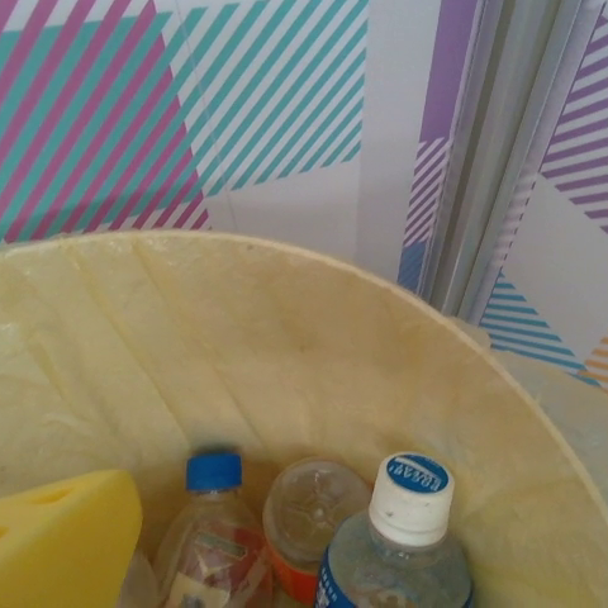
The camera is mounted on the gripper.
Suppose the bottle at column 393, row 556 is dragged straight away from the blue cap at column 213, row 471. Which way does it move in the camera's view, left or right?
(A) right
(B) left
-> A
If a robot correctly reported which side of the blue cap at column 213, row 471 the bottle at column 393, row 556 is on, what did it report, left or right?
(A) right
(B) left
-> A
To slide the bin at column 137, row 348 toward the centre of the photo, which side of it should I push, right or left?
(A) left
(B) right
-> A
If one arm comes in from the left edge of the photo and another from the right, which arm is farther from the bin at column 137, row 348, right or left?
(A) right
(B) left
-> A
